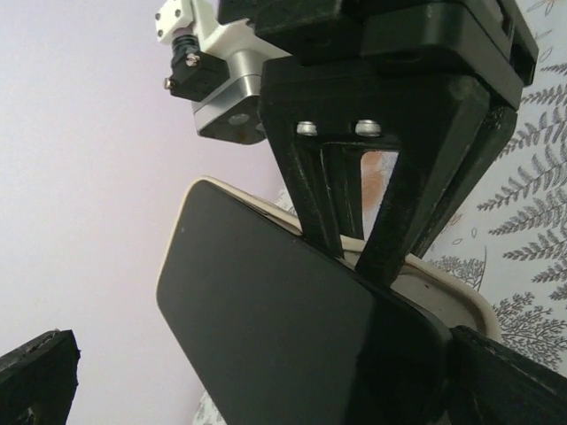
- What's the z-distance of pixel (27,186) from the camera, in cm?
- Pixel (27,186) sits about 35.9 centimetres away.
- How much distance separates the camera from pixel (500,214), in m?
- Maybe 0.247 metres.
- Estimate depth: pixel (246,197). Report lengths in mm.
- It's about 161 millimetres away.
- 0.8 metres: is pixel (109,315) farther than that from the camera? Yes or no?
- no
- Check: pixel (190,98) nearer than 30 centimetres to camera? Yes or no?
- yes
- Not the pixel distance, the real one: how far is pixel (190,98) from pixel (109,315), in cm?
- Just about 34.0 centimetres.
